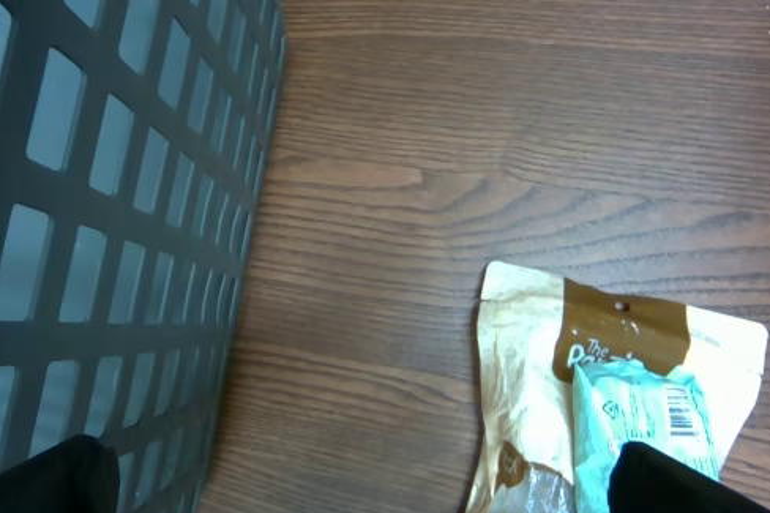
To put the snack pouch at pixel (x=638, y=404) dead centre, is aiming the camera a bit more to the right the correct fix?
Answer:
yes
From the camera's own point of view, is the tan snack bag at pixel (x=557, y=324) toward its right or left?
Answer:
right
